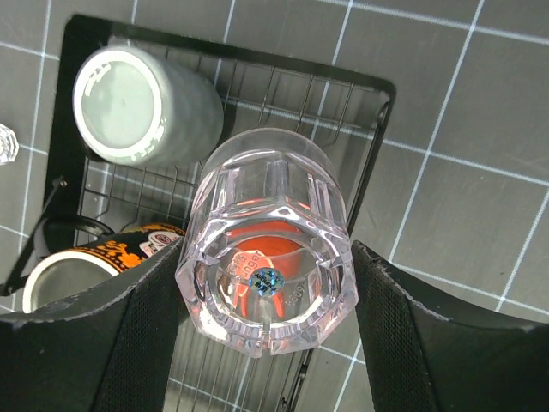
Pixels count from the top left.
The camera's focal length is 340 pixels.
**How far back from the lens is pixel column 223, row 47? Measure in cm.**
In camera coordinates, pixel column 223, row 47 has a depth of 32.5 centimetres.

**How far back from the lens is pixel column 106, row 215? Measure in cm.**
In camera coordinates, pixel column 106, row 215 has a depth of 38.1 centimetres.

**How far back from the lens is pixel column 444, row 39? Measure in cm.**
In camera coordinates, pixel column 444, row 39 has a depth of 28.5 centimetres.

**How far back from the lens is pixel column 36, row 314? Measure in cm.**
In camera coordinates, pixel column 36, row 314 has a depth of 6.3 centimetres.

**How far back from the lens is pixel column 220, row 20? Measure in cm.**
In camera coordinates, pixel column 220, row 20 has a depth of 32.3 centimetres.

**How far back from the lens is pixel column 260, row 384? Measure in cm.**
In camera coordinates, pixel column 260, row 384 has a depth of 37.0 centimetres.

